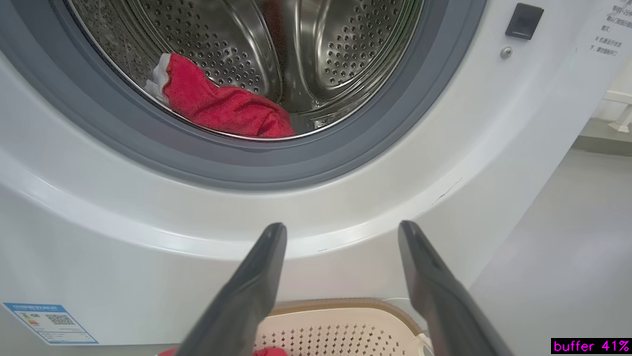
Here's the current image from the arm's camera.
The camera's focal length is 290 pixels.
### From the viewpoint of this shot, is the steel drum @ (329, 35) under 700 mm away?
Yes

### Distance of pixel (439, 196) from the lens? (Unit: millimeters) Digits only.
269

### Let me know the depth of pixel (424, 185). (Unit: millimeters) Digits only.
273

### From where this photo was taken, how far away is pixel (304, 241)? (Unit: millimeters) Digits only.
310

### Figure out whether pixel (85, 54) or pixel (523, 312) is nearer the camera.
pixel (85, 54)

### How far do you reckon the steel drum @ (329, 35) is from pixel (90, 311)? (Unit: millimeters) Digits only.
502

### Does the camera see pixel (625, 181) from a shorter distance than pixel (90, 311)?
No

